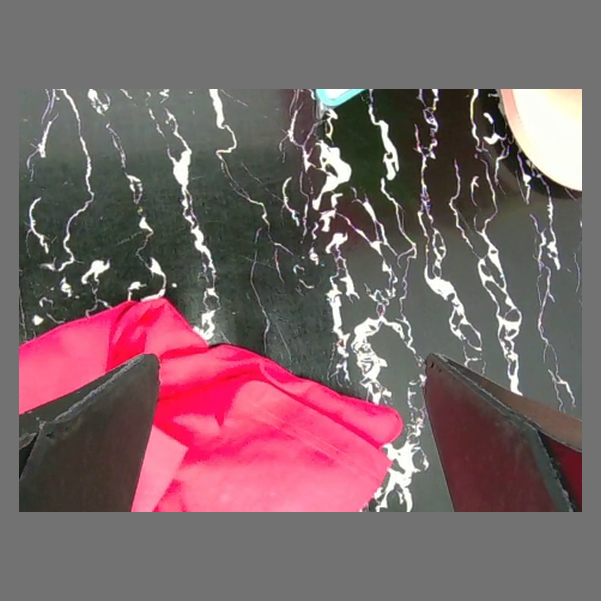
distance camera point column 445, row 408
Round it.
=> 0.13 m
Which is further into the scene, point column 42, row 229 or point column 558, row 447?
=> point column 42, row 229
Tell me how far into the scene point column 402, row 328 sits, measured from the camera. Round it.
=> 0.41 m
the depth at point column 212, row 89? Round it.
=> 0.38 m
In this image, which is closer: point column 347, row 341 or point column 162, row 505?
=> point column 162, row 505
